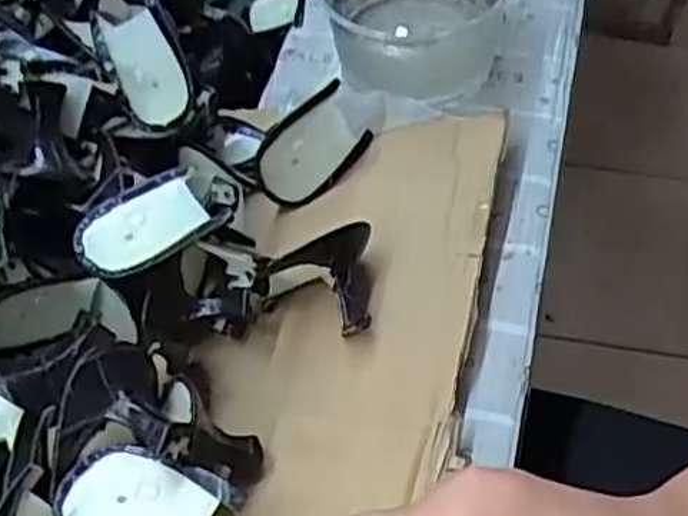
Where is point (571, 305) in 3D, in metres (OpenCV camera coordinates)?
(0.453, 0.093, 1.715)

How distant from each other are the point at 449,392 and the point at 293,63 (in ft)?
0.939

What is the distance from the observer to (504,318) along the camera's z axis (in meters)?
0.458

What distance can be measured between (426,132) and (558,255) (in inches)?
47.94

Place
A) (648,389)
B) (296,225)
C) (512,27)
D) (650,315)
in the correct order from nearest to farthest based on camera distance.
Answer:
(296,225), (512,27), (648,389), (650,315)

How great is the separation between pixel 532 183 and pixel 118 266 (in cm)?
24.2

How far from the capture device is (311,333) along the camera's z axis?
1.486 feet

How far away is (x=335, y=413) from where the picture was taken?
16.79 inches

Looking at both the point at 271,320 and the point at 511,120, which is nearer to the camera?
the point at 271,320

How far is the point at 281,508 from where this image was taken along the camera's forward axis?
0.390m

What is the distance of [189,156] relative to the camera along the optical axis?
0.505 meters

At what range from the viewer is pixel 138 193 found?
0.441 m

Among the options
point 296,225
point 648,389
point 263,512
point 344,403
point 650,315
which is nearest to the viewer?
point 263,512

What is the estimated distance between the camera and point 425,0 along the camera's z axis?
597mm

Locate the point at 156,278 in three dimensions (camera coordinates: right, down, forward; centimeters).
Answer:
(-9.0, 1.0, 43.7)

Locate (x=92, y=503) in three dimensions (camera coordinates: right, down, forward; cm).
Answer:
(-9.7, 9.6, 34.8)

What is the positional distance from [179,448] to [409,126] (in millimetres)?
263

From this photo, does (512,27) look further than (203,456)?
Yes

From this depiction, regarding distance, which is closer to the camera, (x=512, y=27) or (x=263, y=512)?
(x=263, y=512)

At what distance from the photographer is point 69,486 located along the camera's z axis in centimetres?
35.5

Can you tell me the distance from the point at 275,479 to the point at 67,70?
23.4 centimetres

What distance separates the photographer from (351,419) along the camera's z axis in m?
0.422

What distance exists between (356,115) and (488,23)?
10.1 cm
